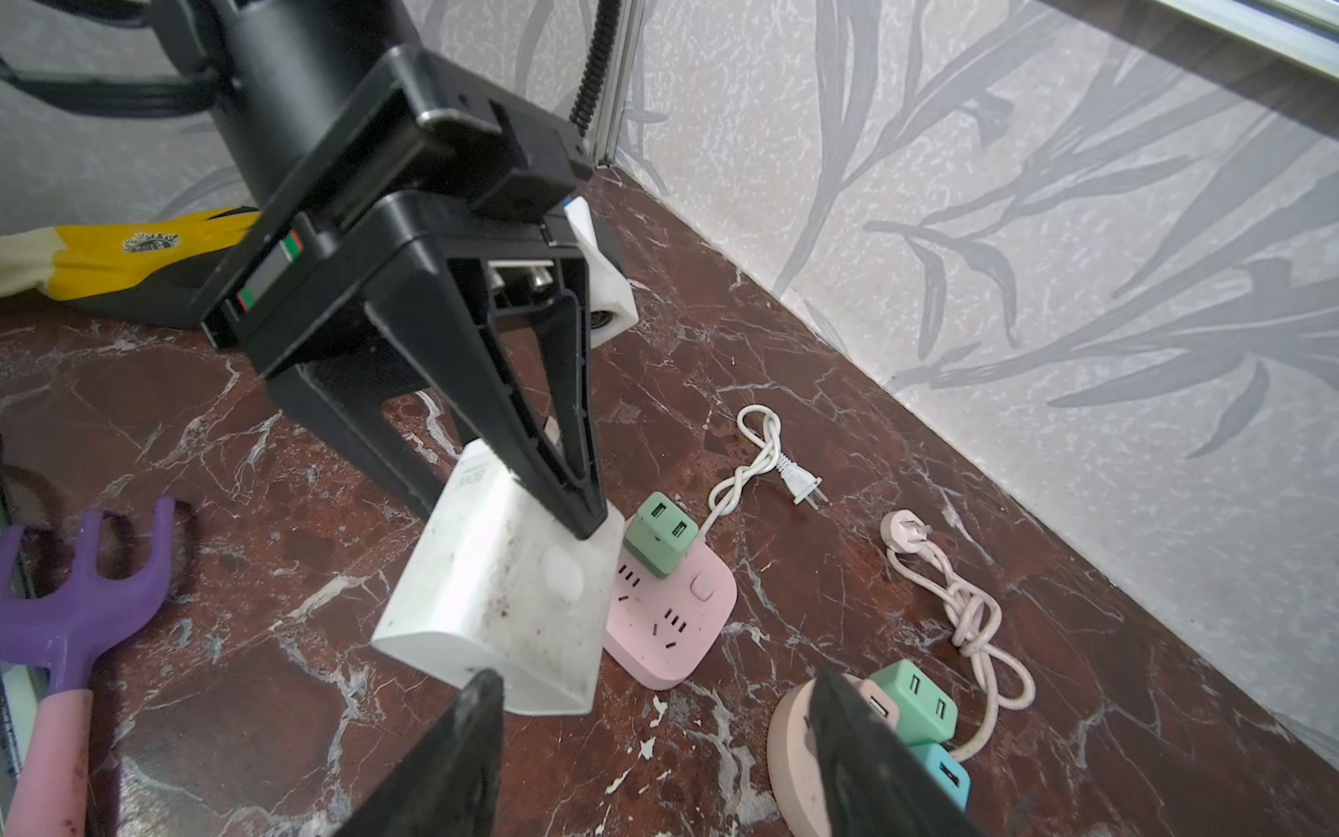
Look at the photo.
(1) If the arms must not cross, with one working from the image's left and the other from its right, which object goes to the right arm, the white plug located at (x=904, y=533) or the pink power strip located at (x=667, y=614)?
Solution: the white plug
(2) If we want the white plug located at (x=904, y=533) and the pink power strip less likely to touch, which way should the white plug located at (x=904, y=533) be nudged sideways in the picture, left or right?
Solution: right
